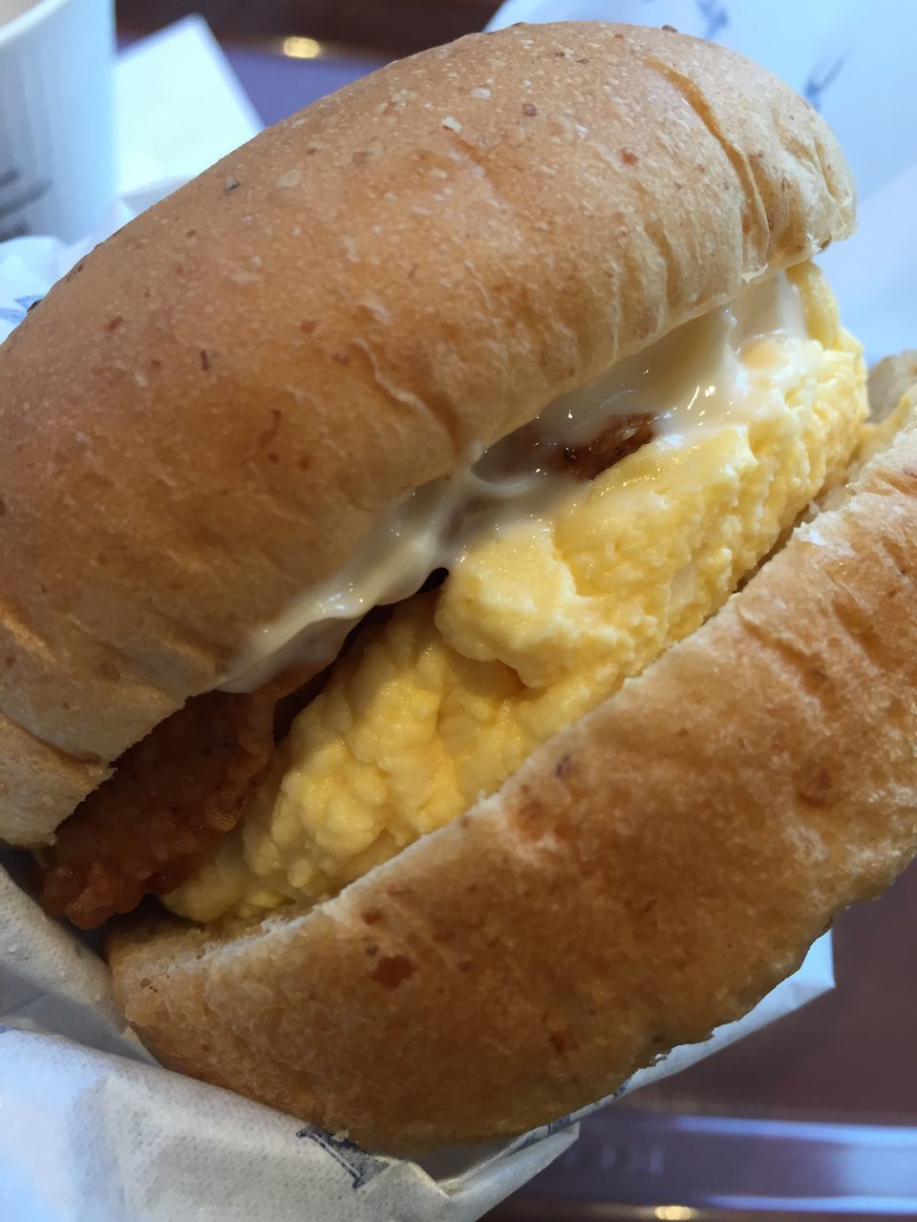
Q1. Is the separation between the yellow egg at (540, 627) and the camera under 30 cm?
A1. Yes

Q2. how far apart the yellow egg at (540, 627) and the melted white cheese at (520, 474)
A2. 1.6 cm

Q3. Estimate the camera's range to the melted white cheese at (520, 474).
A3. 14.7 cm

